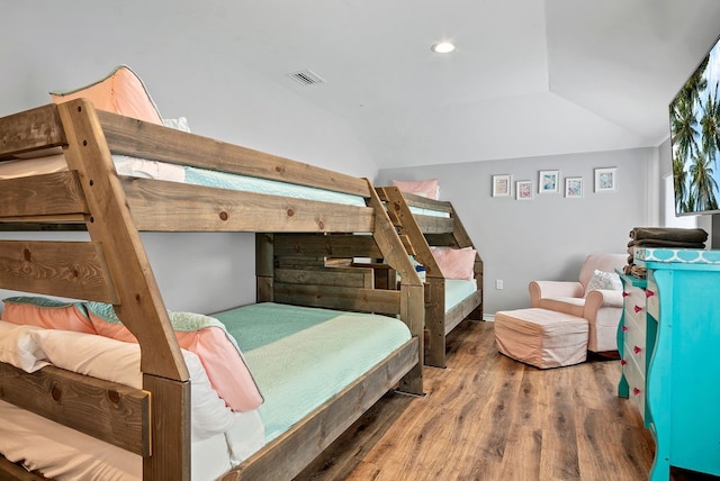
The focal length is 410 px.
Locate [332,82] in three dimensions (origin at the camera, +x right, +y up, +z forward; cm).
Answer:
(-24, 138, 362)

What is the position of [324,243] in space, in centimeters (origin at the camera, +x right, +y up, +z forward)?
(-26, -2, 305)

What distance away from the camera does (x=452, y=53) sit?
10.1 feet

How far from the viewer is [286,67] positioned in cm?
328

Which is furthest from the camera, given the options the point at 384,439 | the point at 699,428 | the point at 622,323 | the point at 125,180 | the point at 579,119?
the point at 579,119

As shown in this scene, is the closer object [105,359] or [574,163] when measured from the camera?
[105,359]

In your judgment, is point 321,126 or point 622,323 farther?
point 321,126

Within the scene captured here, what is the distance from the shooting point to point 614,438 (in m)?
2.13

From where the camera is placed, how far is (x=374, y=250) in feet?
9.43

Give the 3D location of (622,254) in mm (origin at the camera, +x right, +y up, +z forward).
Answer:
(2619, -140, 4121)

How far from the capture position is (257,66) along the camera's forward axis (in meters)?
3.22

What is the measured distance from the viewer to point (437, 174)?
5.17 metres

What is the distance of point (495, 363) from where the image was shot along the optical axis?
132 inches

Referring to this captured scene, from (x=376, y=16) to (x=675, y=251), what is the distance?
2.07m

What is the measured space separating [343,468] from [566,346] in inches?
86.9

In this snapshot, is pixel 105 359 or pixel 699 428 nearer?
pixel 105 359

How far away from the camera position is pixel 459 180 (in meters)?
5.04

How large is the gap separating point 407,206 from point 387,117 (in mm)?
1756

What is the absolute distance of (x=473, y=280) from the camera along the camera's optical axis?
15.1ft

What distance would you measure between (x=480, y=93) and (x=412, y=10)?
1703 millimetres

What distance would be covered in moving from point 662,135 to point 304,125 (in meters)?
3.30

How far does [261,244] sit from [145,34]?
1612 millimetres

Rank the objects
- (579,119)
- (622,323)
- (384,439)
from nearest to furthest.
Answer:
(384,439) < (622,323) < (579,119)
